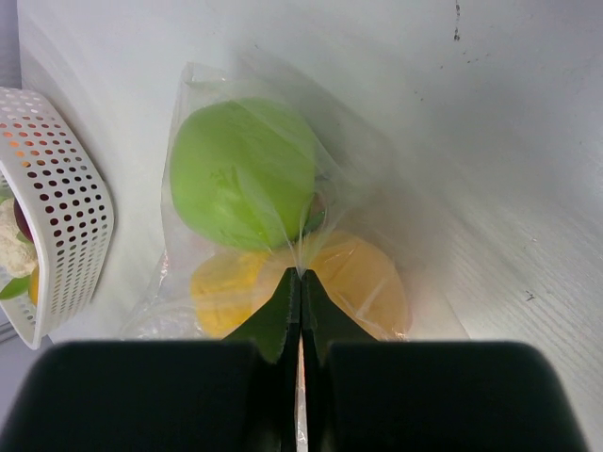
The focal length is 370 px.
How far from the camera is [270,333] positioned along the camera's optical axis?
0.083 m

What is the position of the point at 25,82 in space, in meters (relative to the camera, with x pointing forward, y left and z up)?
(0.440, 0.337, 0.178)

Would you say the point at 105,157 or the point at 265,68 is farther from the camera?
the point at 105,157

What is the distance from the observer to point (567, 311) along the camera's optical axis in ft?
0.535

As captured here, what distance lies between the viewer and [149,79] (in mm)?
293

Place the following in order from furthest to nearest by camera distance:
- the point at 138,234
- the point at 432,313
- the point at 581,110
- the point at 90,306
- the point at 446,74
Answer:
the point at 90,306, the point at 138,234, the point at 432,313, the point at 446,74, the point at 581,110

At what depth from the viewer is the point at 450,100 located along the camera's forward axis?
0.164 m

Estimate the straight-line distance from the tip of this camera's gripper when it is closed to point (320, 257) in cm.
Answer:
3.5

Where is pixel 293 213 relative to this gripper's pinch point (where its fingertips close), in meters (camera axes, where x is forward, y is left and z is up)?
(0.021, 0.004, 0.027)

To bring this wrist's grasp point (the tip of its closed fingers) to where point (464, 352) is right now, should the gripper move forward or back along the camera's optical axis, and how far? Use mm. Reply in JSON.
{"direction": "back", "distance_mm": 116}

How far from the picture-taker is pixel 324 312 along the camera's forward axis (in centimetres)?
9.8

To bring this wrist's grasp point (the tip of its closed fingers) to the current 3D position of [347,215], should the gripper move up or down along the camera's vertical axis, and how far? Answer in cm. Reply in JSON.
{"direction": "up", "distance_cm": 2.8}

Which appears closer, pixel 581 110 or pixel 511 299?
pixel 581 110

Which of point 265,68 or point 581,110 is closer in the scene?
point 581,110

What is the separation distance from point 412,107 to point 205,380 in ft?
0.561

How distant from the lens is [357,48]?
7.17 inches

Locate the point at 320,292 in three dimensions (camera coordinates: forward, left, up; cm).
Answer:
(11.5, -0.5, -1.9)

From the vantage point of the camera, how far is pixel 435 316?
0.671 ft

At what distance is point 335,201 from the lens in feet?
0.702

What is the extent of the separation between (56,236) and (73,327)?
1.377ft

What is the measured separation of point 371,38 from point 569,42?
0.081m

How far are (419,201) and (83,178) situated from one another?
33.7 cm

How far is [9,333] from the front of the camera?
82.1 centimetres

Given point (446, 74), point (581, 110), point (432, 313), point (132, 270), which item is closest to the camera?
point (581, 110)

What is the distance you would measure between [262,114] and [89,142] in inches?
11.73

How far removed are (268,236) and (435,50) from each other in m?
0.111

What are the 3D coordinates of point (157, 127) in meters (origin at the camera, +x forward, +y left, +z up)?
(0.307, 0.123, 0.086)
